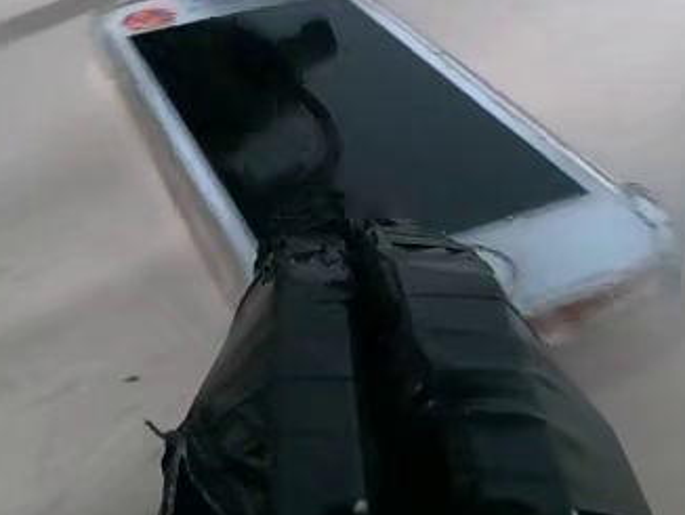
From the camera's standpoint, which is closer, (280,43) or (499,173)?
(499,173)

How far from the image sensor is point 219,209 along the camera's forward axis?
0.466 feet

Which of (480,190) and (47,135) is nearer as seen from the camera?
(480,190)

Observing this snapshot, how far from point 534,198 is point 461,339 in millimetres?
75

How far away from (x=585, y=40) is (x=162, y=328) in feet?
0.37

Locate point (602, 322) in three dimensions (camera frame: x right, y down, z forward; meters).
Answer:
(0.037, 0.009, 0.125)

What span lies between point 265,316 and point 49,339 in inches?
2.74

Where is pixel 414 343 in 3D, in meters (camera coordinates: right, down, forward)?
(0.006, 0.007, 0.068)

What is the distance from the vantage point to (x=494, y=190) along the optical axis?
0.14 meters

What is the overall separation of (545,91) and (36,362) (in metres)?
0.11

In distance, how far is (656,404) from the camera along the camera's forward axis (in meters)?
0.12

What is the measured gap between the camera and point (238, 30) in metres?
0.18

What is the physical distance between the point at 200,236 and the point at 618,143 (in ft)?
0.25

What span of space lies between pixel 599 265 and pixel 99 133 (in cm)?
10.0

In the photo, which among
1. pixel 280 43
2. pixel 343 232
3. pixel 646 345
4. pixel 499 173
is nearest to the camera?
pixel 343 232

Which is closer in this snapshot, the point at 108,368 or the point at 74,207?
the point at 108,368

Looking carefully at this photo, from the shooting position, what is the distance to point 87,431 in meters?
0.12

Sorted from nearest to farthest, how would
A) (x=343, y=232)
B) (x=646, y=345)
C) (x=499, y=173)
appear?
(x=343, y=232) < (x=646, y=345) < (x=499, y=173)

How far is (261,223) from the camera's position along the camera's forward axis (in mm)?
138

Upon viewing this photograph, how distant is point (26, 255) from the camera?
5.65 inches

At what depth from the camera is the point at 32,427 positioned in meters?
0.12

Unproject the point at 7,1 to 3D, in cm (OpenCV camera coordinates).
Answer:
(-8.9, -6.8, 21.0)

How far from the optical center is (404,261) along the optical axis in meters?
0.08
